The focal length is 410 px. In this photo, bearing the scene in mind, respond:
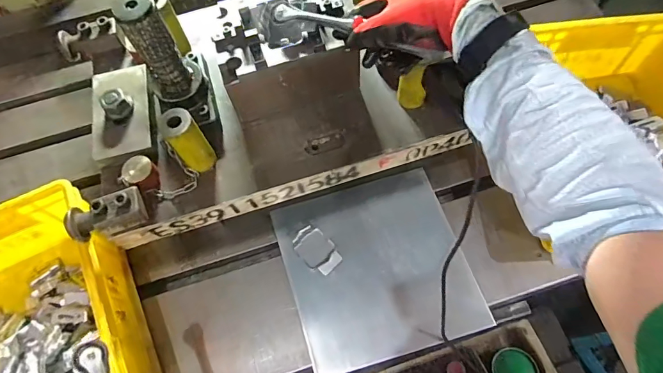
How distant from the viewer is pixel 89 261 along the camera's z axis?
527mm

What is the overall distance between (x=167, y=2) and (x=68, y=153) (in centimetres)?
36.0

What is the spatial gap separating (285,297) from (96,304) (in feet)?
0.841

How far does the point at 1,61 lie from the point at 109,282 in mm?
598

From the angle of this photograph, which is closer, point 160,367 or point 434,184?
point 160,367

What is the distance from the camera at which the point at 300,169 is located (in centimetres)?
56.3

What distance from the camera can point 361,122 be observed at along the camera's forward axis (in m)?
0.589

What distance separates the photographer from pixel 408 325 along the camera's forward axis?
0.588 m

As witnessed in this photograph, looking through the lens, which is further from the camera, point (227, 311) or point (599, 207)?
point (227, 311)

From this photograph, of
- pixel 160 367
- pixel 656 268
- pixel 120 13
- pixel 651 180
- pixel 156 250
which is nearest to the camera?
pixel 656 268

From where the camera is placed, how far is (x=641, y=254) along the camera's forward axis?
0.845ft

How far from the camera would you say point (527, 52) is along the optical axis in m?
0.338

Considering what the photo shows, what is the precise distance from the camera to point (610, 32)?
26.69 inches

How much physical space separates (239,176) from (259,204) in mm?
49

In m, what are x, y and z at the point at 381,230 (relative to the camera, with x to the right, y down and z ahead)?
(0.079, 0.069, 0.648)

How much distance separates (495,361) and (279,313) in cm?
36.7

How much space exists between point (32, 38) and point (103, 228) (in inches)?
22.32

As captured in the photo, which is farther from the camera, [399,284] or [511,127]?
[399,284]

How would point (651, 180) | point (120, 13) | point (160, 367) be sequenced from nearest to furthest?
point (651, 180)
point (120, 13)
point (160, 367)

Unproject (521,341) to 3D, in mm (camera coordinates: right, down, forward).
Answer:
(313, 256, 675)

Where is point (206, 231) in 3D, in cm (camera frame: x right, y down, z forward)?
(-20.0, 7.2, 65.3)

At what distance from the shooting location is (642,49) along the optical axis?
2.274ft

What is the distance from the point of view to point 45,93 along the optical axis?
818mm
